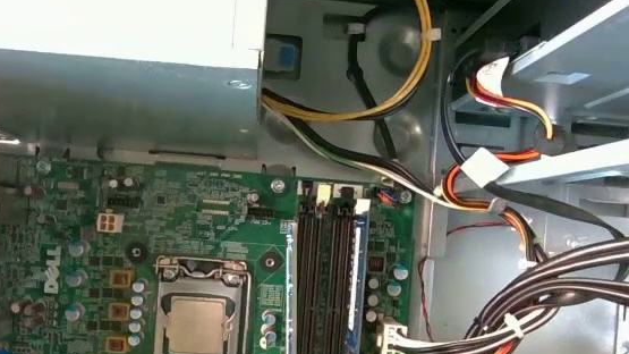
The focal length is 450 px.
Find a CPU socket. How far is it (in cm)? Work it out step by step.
Position in the image: (204, 293)
Opposite edges: (157, 321), (243, 324)
Span in pixels = √((243 - 157)² + (324 - 321)²) = 86 px
True span ≈ 4.8 cm
Depth = focal length × true span / span in pixels = 450 × 4.8 / 86 = 25.1 cm
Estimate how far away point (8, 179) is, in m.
0.243
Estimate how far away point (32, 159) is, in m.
0.252
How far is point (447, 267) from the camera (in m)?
0.274
